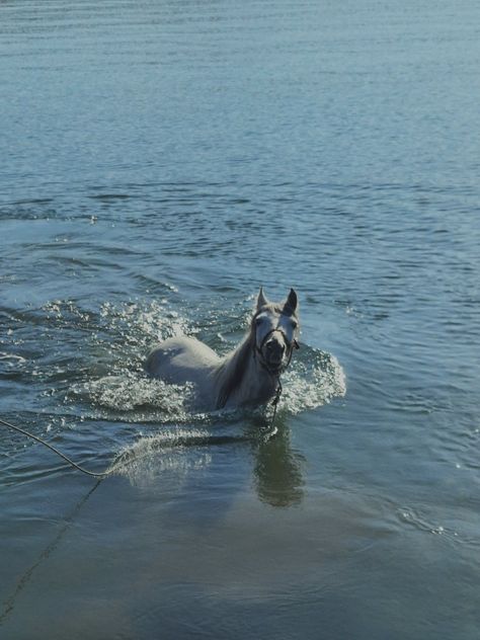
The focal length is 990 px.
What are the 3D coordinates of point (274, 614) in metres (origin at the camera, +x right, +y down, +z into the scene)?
(0.23, 1.94, 6.53)

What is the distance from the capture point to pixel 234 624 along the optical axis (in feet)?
21.0

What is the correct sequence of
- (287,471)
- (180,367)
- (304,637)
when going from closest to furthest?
(304,637)
(287,471)
(180,367)

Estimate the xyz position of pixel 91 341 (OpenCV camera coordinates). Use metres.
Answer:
(-1.84, 0.27, 12.24)

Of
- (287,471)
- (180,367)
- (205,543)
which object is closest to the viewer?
(205,543)

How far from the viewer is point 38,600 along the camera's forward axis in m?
6.70

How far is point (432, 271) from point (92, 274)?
16.6ft

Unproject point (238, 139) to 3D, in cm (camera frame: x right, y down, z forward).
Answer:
(-4, -439, 2405)

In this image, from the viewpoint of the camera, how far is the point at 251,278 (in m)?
14.5

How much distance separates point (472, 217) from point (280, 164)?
19.0 feet

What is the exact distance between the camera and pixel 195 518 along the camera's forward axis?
785cm

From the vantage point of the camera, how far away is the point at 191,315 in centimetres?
1319

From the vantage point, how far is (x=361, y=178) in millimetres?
19812

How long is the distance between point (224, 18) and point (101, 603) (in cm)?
5052

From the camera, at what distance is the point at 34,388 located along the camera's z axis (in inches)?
427

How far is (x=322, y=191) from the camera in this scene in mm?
19078

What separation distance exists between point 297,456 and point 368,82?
23837mm

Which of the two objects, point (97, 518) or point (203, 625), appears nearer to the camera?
point (203, 625)

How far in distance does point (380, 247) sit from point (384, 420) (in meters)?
6.16

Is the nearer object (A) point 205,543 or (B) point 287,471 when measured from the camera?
(A) point 205,543

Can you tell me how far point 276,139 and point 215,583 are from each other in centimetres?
1801

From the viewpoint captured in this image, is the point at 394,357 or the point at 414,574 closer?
the point at 414,574

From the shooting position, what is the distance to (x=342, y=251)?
15516 mm
